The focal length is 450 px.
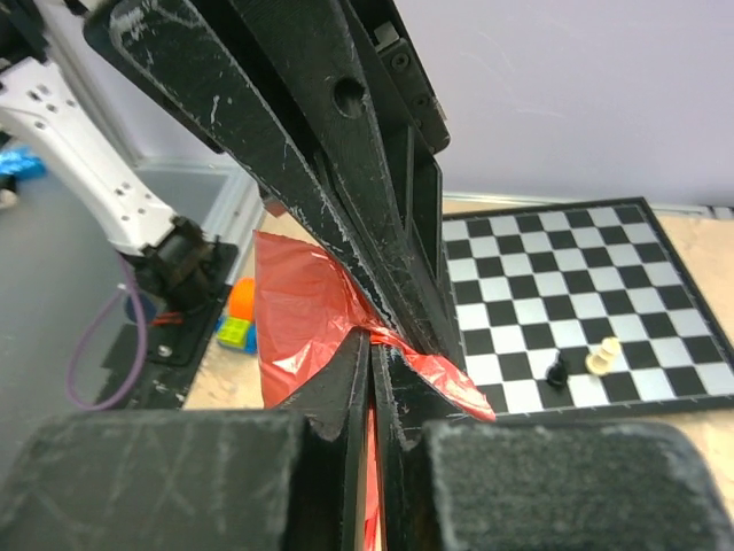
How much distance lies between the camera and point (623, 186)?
70.2cm

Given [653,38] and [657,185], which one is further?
[657,185]

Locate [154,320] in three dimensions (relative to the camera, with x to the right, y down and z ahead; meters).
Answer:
(-0.299, 0.052, 0.605)

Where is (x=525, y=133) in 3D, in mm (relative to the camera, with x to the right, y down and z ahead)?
(221, -219, 662)

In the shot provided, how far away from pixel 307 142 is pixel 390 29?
57 mm

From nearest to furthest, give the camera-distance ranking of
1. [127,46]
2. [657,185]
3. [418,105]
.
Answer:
[127,46] → [418,105] → [657,185]

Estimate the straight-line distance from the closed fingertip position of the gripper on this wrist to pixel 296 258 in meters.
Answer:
0.040

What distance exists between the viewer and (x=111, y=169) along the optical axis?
45.3 cm

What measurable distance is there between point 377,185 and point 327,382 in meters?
0.054

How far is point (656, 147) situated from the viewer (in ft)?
2.101

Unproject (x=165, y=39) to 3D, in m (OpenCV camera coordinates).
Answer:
(-0.046, -0.053, 0.098)

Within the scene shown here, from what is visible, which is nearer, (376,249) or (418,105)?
(376,249)

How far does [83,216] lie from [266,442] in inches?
34.75

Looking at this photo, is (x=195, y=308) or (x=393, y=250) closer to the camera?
(x=393, y=250)

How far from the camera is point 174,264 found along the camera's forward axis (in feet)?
1.702

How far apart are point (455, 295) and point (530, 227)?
0.159 meters

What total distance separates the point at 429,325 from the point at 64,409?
59.6 cm

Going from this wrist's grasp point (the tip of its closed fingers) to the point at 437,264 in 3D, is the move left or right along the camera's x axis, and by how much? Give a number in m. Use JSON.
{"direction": "right", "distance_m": 0.022}

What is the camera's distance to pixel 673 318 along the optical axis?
53.2 cm

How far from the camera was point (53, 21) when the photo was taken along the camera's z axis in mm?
631

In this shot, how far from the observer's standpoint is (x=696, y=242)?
62.0 cm

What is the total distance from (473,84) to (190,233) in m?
0.420

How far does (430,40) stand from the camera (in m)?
0.578

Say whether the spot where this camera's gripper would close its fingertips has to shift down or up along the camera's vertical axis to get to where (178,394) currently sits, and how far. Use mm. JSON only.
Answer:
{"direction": "down", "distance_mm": 120}

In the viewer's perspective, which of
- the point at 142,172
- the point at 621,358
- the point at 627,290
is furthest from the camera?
the point at 142,172

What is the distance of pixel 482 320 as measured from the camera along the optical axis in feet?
1.813

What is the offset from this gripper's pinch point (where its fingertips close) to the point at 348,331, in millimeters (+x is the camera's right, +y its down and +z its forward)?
(-8, -2, 2)
